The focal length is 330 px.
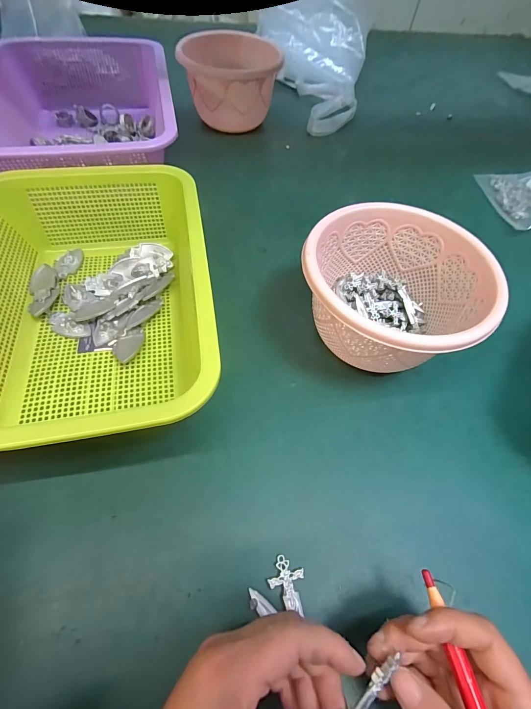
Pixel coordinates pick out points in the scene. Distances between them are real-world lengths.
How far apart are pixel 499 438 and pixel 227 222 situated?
1.179ft

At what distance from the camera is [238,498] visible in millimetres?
234

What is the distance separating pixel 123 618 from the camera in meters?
0.194

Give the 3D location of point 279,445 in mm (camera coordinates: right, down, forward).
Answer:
(11, 72, 256)

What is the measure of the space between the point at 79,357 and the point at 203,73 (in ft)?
1.360

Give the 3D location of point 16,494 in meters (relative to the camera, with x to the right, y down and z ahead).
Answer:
(-0.172, 0.097, 0.224)

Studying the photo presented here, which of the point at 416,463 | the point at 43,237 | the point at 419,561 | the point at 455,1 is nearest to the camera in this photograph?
the point at 419,561

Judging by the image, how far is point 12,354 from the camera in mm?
277

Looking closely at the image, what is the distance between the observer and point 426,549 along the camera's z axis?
0.731 ft

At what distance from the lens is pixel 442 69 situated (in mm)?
676

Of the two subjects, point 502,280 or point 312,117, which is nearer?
point 502,280

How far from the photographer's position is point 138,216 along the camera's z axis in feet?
1.149

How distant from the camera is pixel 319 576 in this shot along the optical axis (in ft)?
0.687

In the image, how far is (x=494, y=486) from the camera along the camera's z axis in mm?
250

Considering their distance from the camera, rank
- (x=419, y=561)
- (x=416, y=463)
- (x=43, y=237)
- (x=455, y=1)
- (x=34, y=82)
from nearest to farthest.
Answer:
(x=419, y=561), (x=416, y=463), (x=43, y=237), (x=34, y=82), (x=455, y=1)

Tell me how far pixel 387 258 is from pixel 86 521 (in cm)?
33.3

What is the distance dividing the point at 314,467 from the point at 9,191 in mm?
365

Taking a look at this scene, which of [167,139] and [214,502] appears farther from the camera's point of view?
[167,139]

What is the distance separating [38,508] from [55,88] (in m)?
0.611

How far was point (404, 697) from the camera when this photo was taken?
149 mm

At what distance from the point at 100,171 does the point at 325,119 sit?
0.373 metres

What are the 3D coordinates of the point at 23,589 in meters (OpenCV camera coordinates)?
(-0.148, 0.144, 0.199)
